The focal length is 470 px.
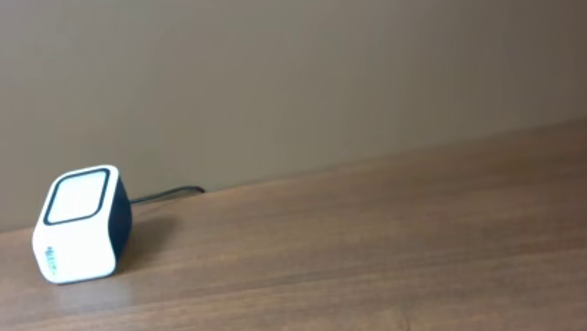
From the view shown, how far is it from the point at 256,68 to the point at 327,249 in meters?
0.248

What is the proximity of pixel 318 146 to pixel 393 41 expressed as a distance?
15.6cm

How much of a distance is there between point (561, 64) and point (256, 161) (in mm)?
387

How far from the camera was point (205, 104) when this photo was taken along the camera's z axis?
1.957 feet

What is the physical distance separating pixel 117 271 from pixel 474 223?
1.212ft

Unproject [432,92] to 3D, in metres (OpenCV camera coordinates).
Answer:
(0.169, -0.089, 0.609)

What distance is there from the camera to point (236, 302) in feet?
1.336

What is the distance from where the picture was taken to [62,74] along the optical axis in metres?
0.569

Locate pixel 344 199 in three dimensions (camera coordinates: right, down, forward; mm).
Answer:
(57, 40, 549)

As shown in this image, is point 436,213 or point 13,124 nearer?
point 436,213

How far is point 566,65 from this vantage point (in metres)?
0.605

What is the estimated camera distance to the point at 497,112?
0.625 meters

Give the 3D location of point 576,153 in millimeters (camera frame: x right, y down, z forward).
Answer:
(307, -12, 552)

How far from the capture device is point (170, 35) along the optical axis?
55.9 cm

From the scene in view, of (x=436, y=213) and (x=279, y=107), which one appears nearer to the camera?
(x=436, y=213)

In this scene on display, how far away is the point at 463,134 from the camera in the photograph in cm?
63.4

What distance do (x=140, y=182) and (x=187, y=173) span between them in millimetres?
70

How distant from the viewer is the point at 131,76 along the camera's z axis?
0.576m

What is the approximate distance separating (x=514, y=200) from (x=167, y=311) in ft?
1.156

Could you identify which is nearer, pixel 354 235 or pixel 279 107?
pixel 354 235

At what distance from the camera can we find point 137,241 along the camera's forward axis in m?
0.546

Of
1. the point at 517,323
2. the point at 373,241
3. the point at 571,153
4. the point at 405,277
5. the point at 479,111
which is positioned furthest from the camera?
the point at 479,111

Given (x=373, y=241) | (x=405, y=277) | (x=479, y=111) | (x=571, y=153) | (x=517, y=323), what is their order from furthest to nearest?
(x=479, y=111) > (x=571, y=153) > (x=373, y=241) > (x=405, y=277) > (x=517, y=323)
